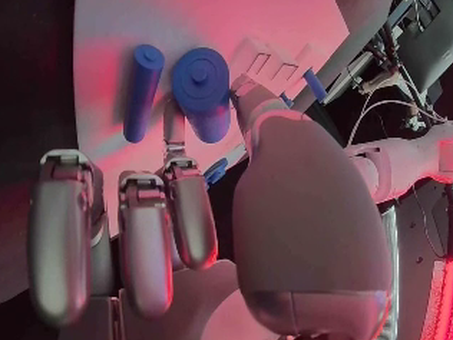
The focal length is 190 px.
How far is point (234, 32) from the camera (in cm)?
11.4
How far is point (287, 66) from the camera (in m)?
0.154
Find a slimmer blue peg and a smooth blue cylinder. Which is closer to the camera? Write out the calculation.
Slimmer blue peg: at (142, 89), depth ≈ 8.4 cm
Smooth blue cylinder: at (202, 92), depth ≈ 11.1 cm
Compare the depths: 8.4 < 11.1
Closer to the camera: slimmer blue peg
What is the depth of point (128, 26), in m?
0.070
